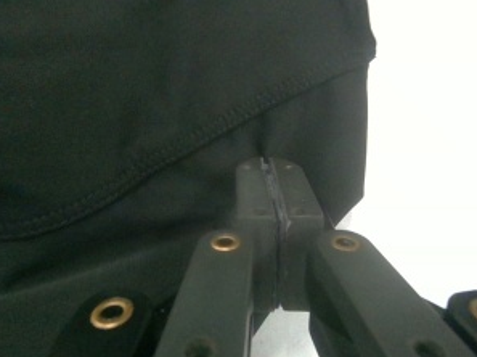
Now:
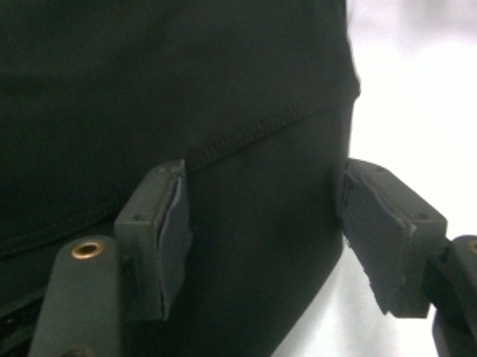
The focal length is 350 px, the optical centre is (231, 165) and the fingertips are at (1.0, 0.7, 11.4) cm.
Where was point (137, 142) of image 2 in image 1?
[149, 112]
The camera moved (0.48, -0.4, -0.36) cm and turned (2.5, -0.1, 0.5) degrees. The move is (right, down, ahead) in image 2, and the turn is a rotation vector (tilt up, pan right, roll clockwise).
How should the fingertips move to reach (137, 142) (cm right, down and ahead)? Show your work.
In image 1: (149, 112)
Lens distortion: small
Corrected for the turn = (149, 112) rotated by (-2.5, 0.1, -0.5) degrees = (150, 128)
Shift in y = 128 − 142 = -14 px
Pixels from centre = 128 − 165 = -37 px
Depth = (focal length × move down − pixels from centre × move ahead) ÷ shift = (350 × (-0.4) − (-37) × (-0.36)) ÷ (-14) = (-140 − 13.32) ÷ (-14) = -153.32 ÷ (-14) = 11.0 cm
Right of the camera = (x − centre x) × depth ÷ focal length = (137 − 231) × 11.0 ÷ 350 = -3.0 cm
Down from the camera = (y − centre y) × depth ÷ focal length = (142 − 165) × 11.0 ÷ 350 = -0.7 cm
Offset = (right, down, depth) − fingertips = (-3.0, -0.7, 11.0) − (1.0, 0.7, 11.4) = (-4.0, -1.4, -0.4) cm
Between the fingers? maybe
